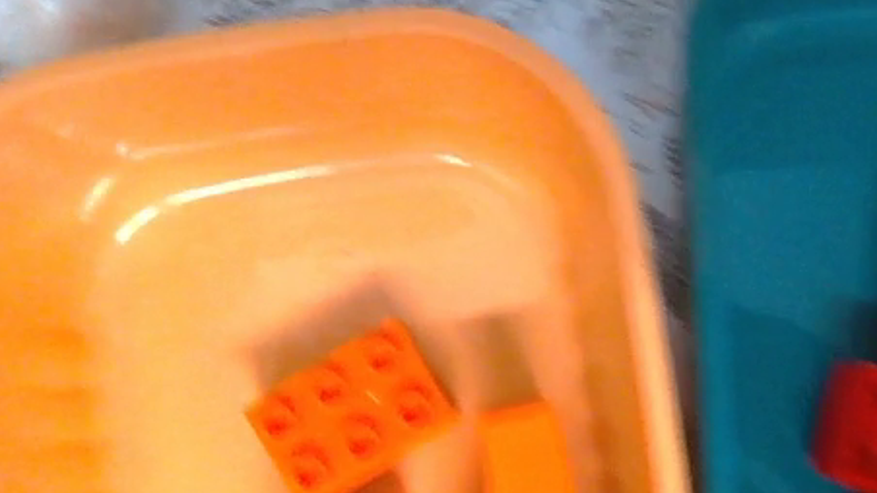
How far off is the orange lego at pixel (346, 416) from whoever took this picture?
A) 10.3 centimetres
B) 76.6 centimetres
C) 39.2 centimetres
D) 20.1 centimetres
D)
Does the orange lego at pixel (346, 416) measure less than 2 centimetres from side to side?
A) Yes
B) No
B)
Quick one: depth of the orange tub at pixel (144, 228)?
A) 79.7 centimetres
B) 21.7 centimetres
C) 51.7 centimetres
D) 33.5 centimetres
B)
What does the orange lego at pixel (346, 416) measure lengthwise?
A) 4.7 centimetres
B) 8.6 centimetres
A)
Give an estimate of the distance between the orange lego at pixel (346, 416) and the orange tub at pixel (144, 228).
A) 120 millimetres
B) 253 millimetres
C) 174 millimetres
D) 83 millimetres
D)
